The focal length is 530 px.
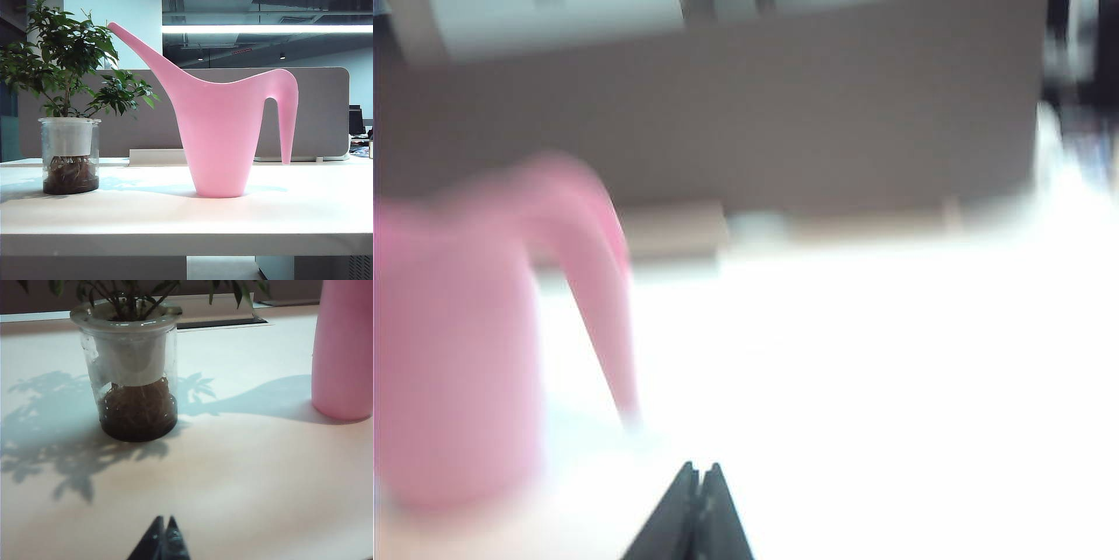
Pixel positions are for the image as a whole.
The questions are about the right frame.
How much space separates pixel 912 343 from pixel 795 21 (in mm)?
430

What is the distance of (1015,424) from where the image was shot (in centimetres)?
34.5

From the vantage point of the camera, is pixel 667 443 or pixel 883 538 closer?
pixel 883 538

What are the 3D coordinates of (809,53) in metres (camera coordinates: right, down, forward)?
(0.071, -0.281, 0.668)

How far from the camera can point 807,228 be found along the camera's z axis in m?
0.768

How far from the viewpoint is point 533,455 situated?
346 mm

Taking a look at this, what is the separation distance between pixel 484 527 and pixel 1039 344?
1.379 feet

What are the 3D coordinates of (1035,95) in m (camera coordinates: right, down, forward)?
(0.351, -0.227, 0.661)

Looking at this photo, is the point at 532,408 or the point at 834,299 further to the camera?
the point at 834,299

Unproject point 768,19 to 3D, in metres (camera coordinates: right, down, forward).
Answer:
(0.020, -0.320, 0.659)

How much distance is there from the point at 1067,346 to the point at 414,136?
2.792 ft

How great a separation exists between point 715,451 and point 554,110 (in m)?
0.565

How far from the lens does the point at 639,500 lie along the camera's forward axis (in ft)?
1.055

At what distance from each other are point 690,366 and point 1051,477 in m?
0.280

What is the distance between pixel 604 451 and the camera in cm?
36.9

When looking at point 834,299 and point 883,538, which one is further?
point 834,299

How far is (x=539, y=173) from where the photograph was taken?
0.766 m

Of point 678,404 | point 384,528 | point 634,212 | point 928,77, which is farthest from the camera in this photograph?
point 634,212

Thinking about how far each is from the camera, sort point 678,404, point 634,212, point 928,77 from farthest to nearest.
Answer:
point 634,212, point 928,77, point 678,404

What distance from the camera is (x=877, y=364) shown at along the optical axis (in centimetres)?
43.4

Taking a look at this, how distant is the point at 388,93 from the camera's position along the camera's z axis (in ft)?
2.442

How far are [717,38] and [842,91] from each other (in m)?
0.173

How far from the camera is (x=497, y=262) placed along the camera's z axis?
0.291 metres
